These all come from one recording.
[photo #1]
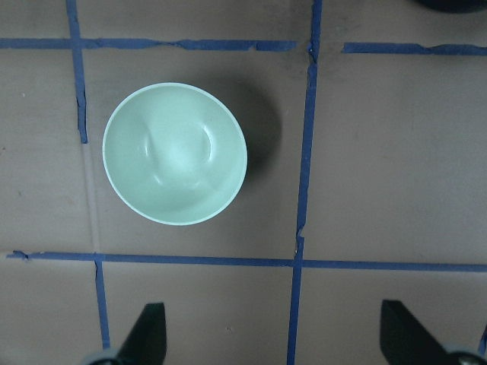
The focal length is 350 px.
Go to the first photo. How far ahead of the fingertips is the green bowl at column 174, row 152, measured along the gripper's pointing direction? 8.9 in
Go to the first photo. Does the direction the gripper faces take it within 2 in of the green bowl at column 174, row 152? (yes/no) No
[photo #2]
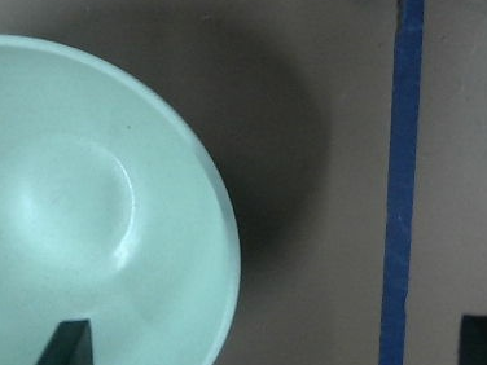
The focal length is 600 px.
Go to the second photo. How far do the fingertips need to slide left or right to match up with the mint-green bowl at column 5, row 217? 3.8 in left
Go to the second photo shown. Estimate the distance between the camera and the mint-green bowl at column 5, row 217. 9.0 in
